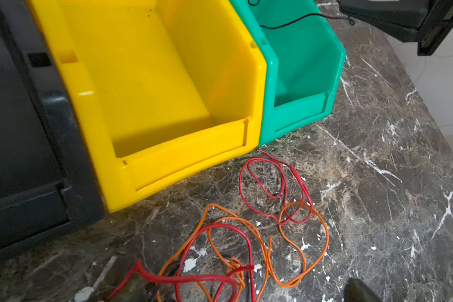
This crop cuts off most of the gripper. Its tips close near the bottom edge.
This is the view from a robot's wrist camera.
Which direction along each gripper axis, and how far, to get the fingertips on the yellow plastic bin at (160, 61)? left by 0.076 m, up by 0.066 m and forward by 0.173 m
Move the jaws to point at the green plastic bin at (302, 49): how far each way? right by 0.069 m and up by 0.073 m
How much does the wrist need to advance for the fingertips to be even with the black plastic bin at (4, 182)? 0.055 m
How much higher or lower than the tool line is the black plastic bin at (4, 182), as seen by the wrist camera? up by 0.017 m
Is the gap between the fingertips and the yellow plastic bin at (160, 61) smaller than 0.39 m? yes
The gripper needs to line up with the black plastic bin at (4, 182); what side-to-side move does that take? left by 0.137 m
